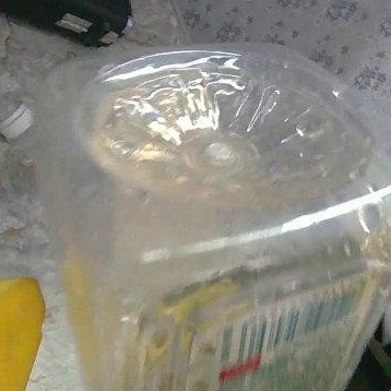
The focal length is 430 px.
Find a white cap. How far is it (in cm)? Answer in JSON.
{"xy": [15, 120], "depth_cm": 37.7}
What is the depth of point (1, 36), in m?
0.43
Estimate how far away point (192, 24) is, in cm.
79.2
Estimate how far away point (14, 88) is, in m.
0.41
